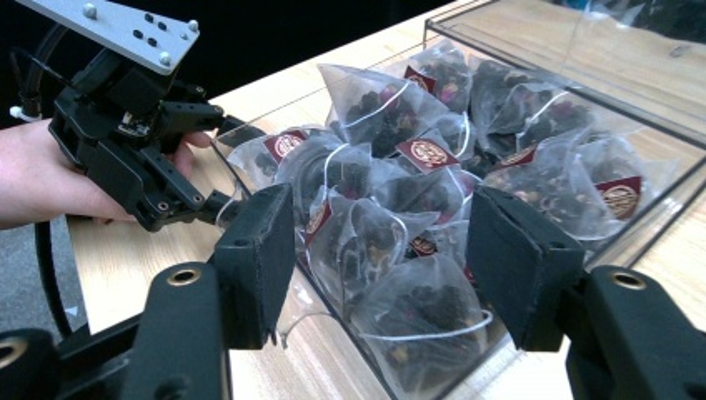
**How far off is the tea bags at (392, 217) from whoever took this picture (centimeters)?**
13.3

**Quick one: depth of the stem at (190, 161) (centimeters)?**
stem not found

